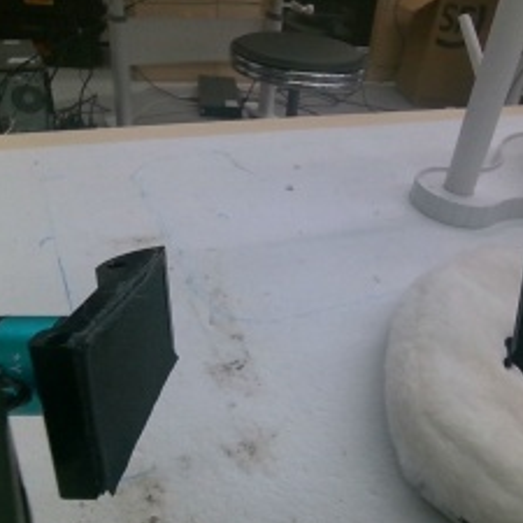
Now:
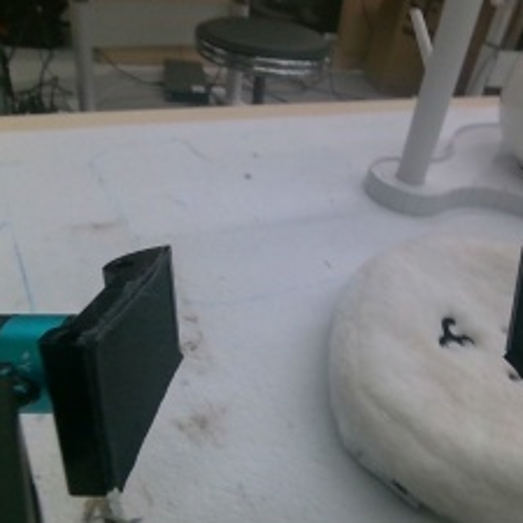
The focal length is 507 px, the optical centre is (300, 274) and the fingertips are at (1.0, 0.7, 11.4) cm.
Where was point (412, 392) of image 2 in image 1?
[480, 419]
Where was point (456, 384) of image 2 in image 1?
out of view
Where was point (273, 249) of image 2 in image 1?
[319, 264]
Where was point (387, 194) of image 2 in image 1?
[435, 205]
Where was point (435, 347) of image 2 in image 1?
[500, 369]
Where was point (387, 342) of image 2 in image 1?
[448, 364]
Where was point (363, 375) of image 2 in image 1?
[425, 400]
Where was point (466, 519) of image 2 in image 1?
out of view
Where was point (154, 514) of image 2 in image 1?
out of view
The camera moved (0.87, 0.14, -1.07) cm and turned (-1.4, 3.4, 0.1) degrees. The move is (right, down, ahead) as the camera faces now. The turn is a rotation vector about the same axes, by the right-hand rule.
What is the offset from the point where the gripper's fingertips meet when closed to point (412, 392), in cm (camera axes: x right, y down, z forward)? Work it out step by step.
Same point in image 1: (480, 419)
Lens distortion: small
With the camera's turn undone = (480, 419) rotated by (1.4, -3.4, -0.1) degrees = (446, 403)
Parallax in x = 446 - 412 = 34 px
Pixels from centre = 446 - 300 = 146 px
Depth = (focal length * move right - pixels from centre * move ahead) / parallax = (507 * 0.87 - 146 * (-1.07)) / 34 = (441.09 - (-156.22)) / 34 = 597.31 / 34 = 17.6 cm
Right of the camera = (x - centre x) * depth / focal length = (412 - 300) * 17.6 / 507 = 3.9 cm
Down from the camera = (y - centre y) * depth / focal length = (392 - 274) * 17.6 / 507 = 4.1 cm
From the fingertips = (right, down, depth) - fingertips = (3.9, 4.1, 17.6) - (1.0, 0.7, 11.4) = (2.9, 3.4, 6.2) cm
Between the fingers? no
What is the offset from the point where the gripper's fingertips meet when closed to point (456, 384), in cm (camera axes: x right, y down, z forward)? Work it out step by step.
Same point in image 1: out of view, so can't triangulate
Depth ~ 17.8 cm
Right of the camera = (x - centre x) * depth / focal length = (456 - 300) * 17.8 / 507 = 5.5 cm
Down from the camera = (y - centre y) * depth / focal length = (384 - 274) * 17.8 / 507 = 3.9 cm
From the fingertips = (right, down, depth) - fingertips = (5.5, 3.9, 17.8) - (1.0, 0.7, 11.4) = (4.5, 3.2, 6.4) cm
Between the fingers? no
